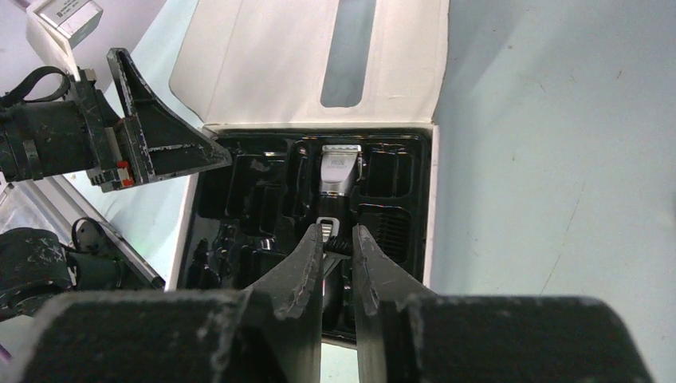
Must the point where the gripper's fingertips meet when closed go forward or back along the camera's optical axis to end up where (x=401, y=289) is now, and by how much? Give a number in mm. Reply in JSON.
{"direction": "back", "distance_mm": 70}

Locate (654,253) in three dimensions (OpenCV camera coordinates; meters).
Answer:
(0.269, 0.052, 0.291)

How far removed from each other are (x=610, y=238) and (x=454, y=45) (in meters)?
0.25

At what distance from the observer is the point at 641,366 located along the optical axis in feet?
0.10

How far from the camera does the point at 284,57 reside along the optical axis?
39.2 cm

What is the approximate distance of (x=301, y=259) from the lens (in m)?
0.10

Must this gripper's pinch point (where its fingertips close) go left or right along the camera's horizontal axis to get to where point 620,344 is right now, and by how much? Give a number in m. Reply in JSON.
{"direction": "right", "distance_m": 0.026}

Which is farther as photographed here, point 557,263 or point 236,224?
point 236,224

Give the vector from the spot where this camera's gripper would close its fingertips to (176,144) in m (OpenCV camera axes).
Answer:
(-0.136, -0.057, 0.135)

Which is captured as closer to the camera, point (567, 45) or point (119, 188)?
point (119, 188)

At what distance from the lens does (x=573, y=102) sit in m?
0.34

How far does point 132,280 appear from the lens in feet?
1.47

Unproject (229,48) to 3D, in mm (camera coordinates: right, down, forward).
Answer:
(-138, -179, 422)

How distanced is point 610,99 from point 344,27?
11.40 inches

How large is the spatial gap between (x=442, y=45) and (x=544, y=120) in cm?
12.7

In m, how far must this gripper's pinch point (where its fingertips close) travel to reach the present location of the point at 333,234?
0.18

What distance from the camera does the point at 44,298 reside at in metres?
0.35

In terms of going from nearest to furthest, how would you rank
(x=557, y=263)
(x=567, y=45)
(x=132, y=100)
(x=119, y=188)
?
(x=132, y=100)
(x=119, y=188)
(x=557, y=263)
(x=567, y=45)

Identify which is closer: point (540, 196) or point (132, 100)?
point (132, 100)

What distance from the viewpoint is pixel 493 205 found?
1.114 feet

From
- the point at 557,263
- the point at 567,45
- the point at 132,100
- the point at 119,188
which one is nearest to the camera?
the point at 132,100

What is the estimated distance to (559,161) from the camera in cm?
33.0

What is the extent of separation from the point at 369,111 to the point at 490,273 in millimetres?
196

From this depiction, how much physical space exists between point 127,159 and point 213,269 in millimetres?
149

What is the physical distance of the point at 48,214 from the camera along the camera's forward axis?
53.1 centimetres

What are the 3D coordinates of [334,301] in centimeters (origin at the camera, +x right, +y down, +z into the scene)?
(-0.6, 10.2, 32.3)

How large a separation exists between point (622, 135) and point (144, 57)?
0.64 m
